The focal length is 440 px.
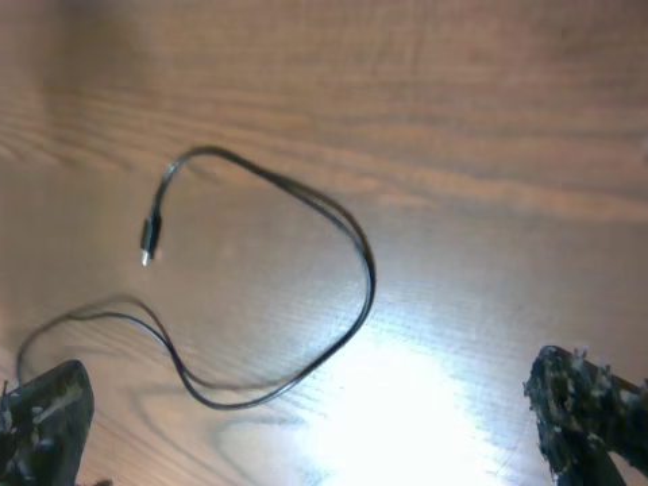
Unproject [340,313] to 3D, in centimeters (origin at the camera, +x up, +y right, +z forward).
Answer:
(-5.1, 1.2, 32.0)

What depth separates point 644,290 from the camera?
247 millimetres

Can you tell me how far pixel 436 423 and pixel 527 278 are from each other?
114 millimetres

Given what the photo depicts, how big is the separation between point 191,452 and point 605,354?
336mm

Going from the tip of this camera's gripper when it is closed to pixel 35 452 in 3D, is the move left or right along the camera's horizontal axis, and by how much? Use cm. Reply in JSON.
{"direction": "left", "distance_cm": 4.5}

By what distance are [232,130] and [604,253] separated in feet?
0.86

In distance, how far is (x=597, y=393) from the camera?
0.258 feet

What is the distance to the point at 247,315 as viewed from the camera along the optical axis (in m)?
0.35

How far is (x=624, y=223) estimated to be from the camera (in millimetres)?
248

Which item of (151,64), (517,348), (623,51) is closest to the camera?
(623,51)

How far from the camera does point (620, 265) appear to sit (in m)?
0.25

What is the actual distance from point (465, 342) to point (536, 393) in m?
0.20

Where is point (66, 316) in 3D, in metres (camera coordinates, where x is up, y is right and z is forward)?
(-0.077, -0.271, 0.443)

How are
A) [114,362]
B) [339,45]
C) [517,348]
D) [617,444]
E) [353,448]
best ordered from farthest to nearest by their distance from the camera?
[114,362]
[353,448]
[339,45]
[517,348]
[617,444]

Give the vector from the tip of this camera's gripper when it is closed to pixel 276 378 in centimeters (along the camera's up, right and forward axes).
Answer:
(-7.3, -3.3, 25.2)

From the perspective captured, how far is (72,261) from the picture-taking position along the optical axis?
431 mm

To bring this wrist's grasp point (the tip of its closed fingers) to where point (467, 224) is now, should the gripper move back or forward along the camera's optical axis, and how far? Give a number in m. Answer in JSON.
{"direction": "forward", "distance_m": 0.185}

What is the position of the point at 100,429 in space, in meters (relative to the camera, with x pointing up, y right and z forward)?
(-0.194, -0.232, 0.439)

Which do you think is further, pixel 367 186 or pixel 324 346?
pixel 324 346

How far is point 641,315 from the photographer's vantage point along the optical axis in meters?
0.25

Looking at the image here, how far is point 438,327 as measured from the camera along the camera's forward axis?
0.960 ft

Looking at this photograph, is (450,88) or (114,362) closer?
(450,88)

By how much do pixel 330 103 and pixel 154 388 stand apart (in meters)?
0.30

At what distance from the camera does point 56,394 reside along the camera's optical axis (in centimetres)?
7.8

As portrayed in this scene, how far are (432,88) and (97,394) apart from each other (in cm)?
42.3

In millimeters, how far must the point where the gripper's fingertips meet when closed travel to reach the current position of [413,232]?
213
